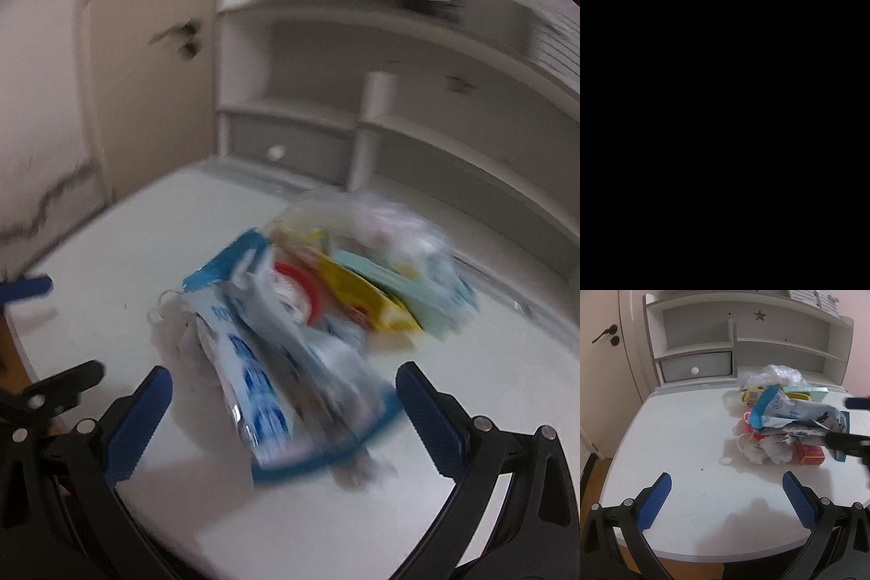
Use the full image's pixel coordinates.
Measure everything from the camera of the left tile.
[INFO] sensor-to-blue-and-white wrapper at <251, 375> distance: 5.2 inches
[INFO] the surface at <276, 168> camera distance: 17.2 inches
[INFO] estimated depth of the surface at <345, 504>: 5.6 inches
